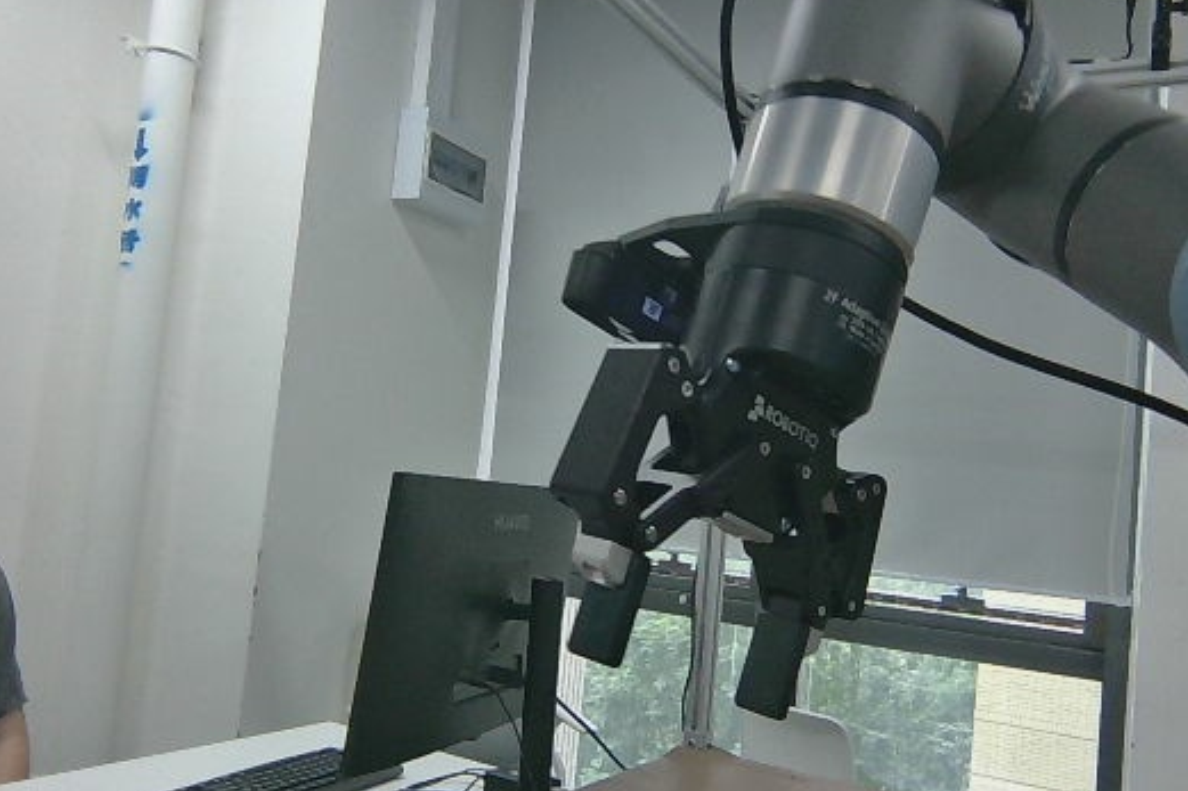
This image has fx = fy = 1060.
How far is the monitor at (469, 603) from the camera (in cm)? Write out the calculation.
Real span ~ 31.8 cm
Opposite edges: (449, 745), (487, 481)
Apparent span = sqrt((487 - 449)**2 + (745 - 481)**2) = 267 px
Distance from the camera = focal length * real span / apparent span = 1060 * 31.8 / 267 = 126.2 cm
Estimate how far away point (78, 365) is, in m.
2.636
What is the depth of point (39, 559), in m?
2.610
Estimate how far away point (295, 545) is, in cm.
252.0
